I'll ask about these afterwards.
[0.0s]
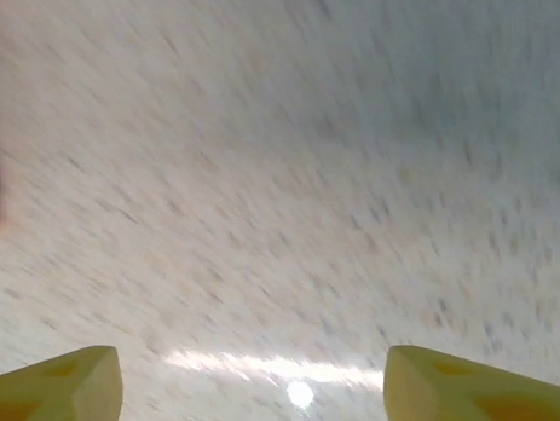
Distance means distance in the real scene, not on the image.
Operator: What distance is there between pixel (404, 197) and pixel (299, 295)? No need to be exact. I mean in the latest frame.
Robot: Approximately 2 inches
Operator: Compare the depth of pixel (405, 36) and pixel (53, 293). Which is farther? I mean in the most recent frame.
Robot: Pixel (53, 293)
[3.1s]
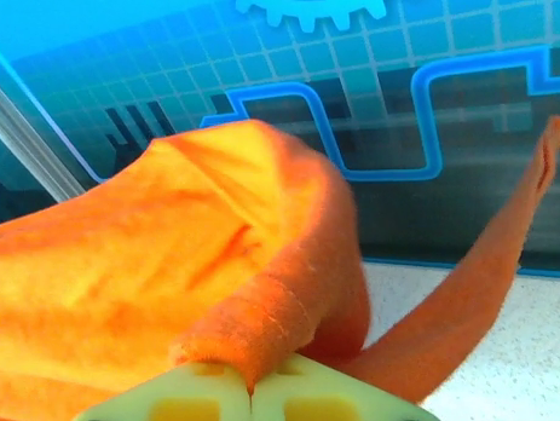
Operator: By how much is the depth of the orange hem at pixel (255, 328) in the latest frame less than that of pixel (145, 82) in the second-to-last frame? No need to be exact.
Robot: 4 inches
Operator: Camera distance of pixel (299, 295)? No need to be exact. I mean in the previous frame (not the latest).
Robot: Approximately 7 inches
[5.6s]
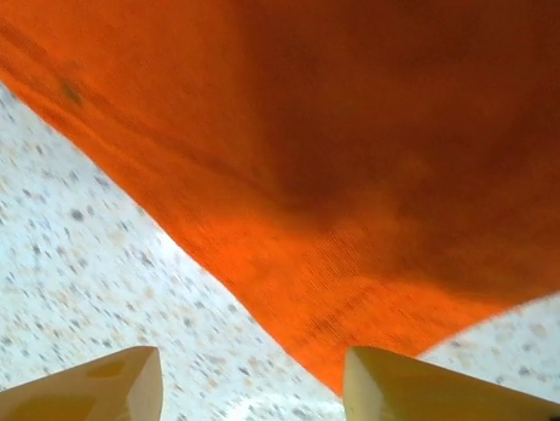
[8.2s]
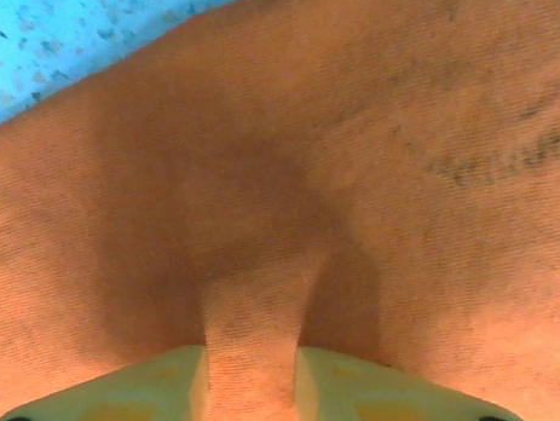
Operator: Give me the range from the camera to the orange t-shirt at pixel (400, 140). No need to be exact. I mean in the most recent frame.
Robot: Approximately 3 inches
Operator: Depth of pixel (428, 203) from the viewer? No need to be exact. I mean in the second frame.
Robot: Approximately 23 inches
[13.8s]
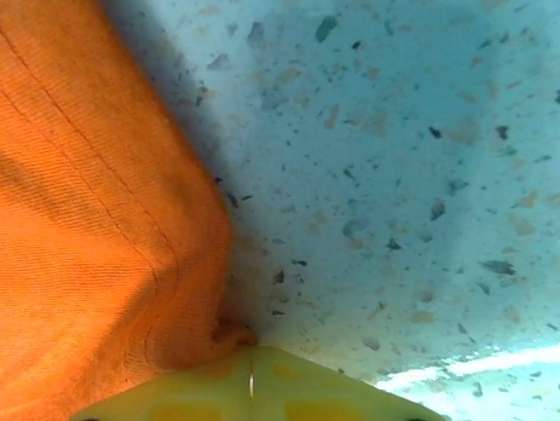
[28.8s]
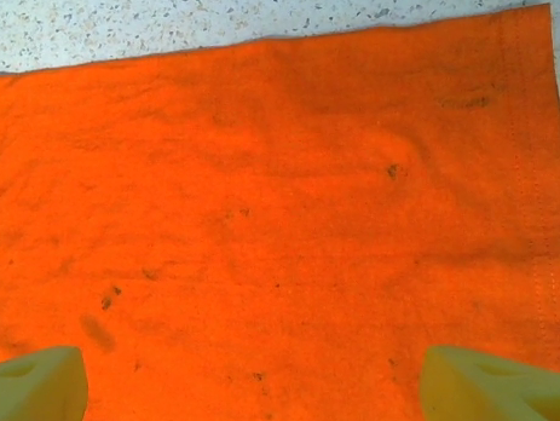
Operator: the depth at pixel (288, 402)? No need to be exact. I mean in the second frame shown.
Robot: Approximately 3 inches
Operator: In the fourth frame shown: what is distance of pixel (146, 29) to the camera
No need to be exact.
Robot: Approximately 3 inches
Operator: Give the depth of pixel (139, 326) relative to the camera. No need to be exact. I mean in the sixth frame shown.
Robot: Approximately 10 inches
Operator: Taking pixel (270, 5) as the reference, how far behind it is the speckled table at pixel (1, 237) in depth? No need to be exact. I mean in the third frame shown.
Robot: Approximately 2 inches
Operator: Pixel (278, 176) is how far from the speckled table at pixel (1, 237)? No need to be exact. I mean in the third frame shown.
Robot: Approximately 4 inches
